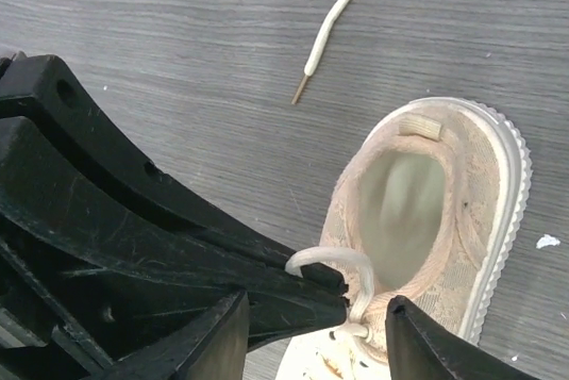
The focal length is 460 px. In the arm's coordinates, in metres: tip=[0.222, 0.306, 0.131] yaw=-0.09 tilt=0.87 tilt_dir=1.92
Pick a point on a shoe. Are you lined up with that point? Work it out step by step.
Shoe: at (429, 198)
Where the gripper would land, going straight down: (332, 298)
Error right in the image ~ 0.026 m
Error up in the image ~ 0.034 m
Image right, in the arm's axes = (cos(yaw), sin(yaw)) = (cos(-0.09), sin(-0.09)) = (0.996, -0.090)
Image up, in the arm's axes = (-sin(yaw), cos(yaw)) = (0.090, 0.996)
Move = error right * image right + error up * image up = 0.026 * (0.996, -0.090) + 0.034 * (0.090, 0.996) = (0.029, 0.032) m
New position = tip + move = (0.222, 0.306) + (0.029, 0.032) = (0.251, 0.338) m
Distance to move = sqrt(0.029**2 + 0.032**2) = 0.043 m
Lined up (within 0.02 m)? 0.043 >= 0.02, so no
